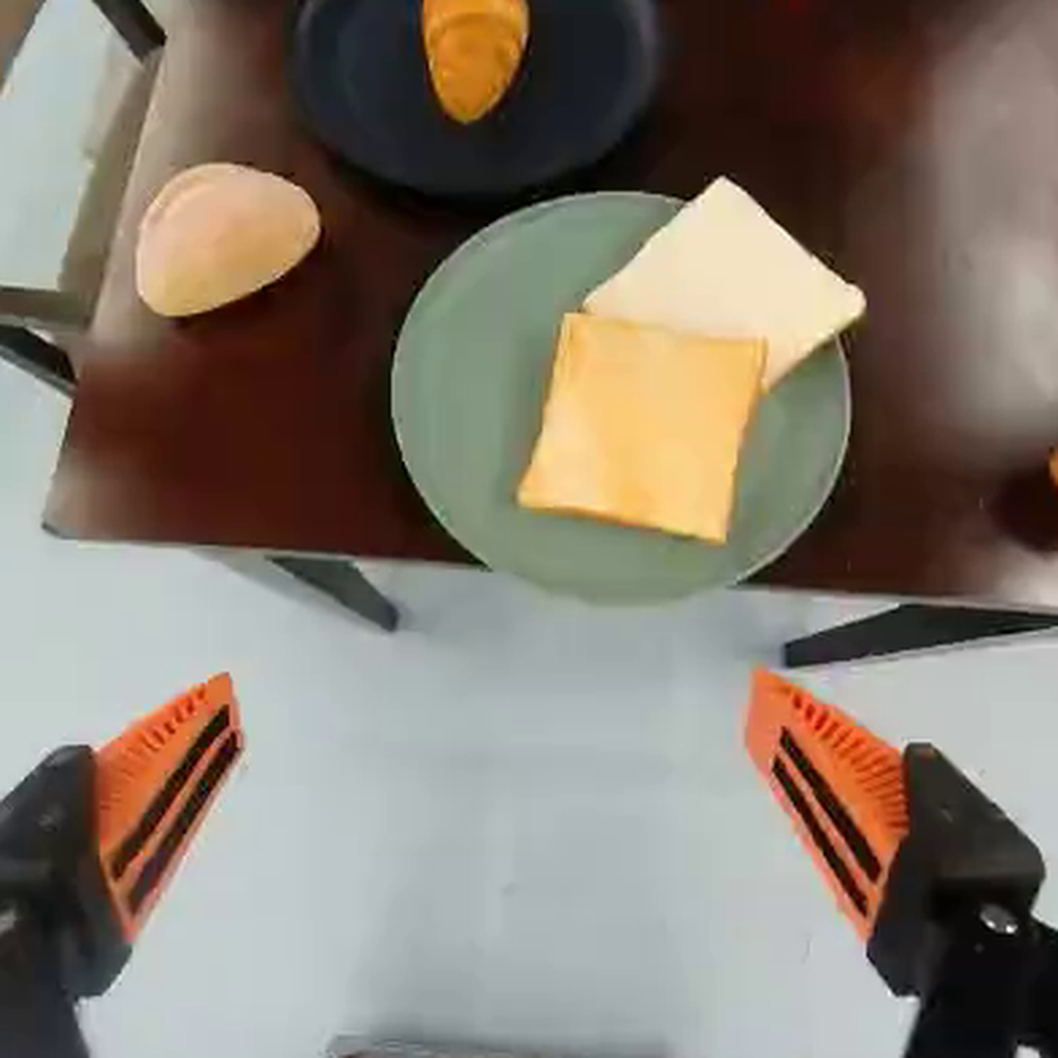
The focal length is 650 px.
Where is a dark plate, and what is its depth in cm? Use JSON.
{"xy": [584, 87], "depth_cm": 43.1}
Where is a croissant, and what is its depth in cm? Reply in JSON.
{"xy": [476, 4], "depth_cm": 39.8}
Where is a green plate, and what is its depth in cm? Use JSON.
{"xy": [481, 327], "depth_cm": 39.1}
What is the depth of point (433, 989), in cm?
98.2
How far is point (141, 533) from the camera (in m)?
0.381
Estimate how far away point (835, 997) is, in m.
0.955
